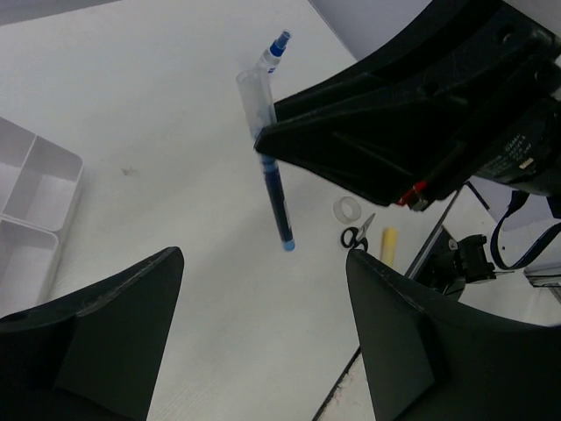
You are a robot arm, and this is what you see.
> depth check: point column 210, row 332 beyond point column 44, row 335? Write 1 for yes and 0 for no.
1
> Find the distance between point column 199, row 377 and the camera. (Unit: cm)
43.6
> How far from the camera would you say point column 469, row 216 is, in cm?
84.0
